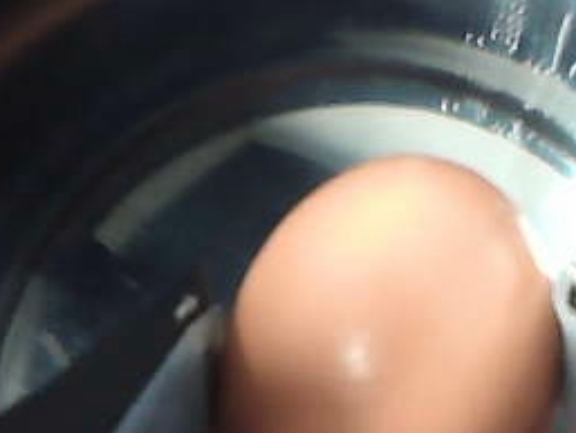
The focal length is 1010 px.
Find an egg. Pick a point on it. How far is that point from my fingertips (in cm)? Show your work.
Where the fingertips would meet: at (386, 295), depth ~ 13.4 cm
Egg: at (386, 384), depth ~ 10.4 cm
Ahead = object depth - fingertip depth = 10.4 - 13.4 = -3.0 cm
Right of the fingertips ~ 0.0 cm
Down from the fingertips ~ 0.3 cm
Straight-line distance = sqrt(ahead**2 + right**2 + down**2) = sqrt((-3.0)**2 + 0.0**2 + 0.3**2) = 3.0 cm
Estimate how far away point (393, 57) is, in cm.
21.8
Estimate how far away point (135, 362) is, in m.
0.10
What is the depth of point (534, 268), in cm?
12.2
